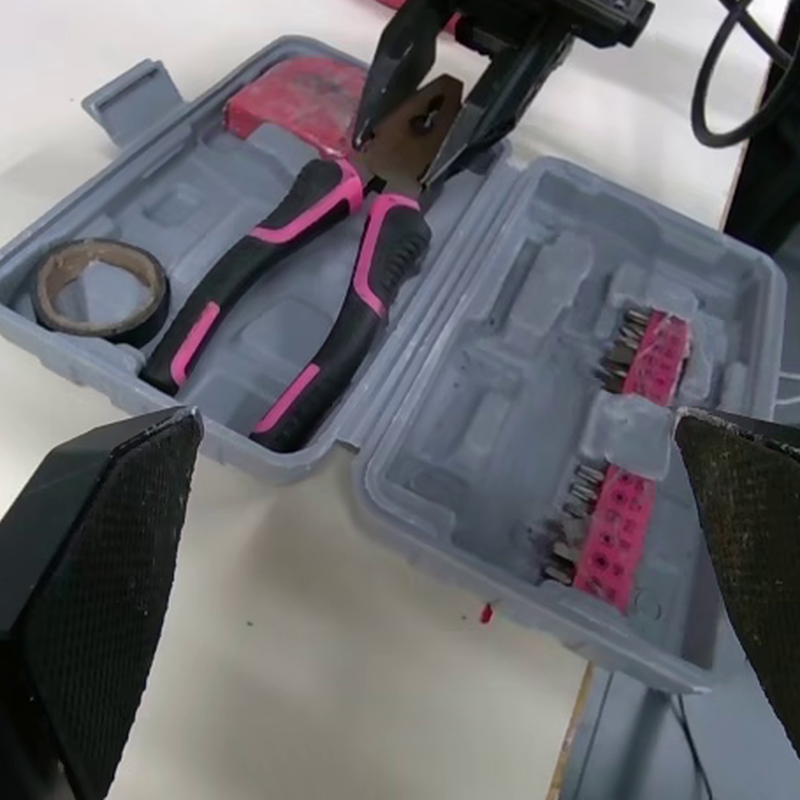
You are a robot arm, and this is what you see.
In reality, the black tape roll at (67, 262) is 43 millimeters wide.
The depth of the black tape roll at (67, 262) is 230 millimeters.
